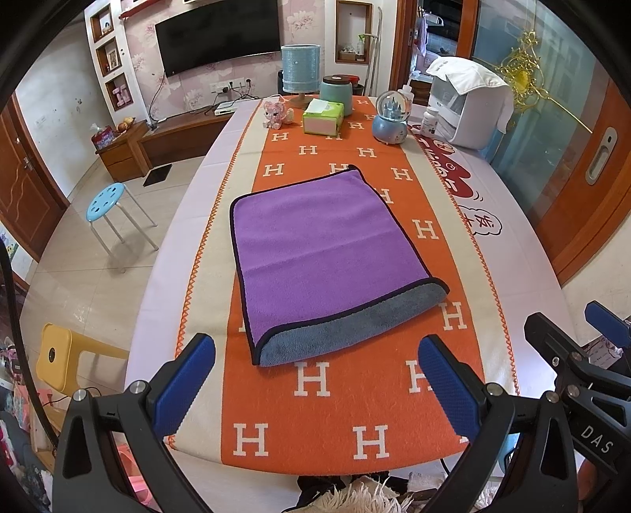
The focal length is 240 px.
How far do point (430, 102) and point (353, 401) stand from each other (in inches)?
36.36

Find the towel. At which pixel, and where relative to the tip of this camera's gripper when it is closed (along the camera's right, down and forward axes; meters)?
[323,252], offset (0.016, -0.059, 0.257)

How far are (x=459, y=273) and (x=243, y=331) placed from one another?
0.362m

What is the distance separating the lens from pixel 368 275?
363mm

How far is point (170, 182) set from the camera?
5.713 ft

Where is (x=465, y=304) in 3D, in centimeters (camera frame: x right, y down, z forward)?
(24.7, 6.0, 33.7)

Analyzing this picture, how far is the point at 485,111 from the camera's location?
47.7 cm

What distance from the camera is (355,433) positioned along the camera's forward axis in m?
0.245

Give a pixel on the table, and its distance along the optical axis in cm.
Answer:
[509, 252], 39.5 cm

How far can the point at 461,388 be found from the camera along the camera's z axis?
0.224 feet

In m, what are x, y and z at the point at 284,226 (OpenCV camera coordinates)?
(-0.050, -0.072, 0.418)

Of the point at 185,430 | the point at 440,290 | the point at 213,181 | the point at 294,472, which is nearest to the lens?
the point at 294,472

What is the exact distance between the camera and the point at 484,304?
13.15 inches

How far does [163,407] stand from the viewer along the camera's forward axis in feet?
0.197

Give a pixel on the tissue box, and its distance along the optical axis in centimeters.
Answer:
(323,116), 56.7 centimeters

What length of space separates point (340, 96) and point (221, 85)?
1.802 meters

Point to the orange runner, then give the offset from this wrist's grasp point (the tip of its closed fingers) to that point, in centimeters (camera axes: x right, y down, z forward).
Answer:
(343,414), offset (3.7, 14.7, 12.9)

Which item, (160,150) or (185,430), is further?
(160,150)

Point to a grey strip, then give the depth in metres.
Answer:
(355, 332), 0.309 metres

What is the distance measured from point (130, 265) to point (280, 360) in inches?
61.45

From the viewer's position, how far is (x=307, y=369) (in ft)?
0.960
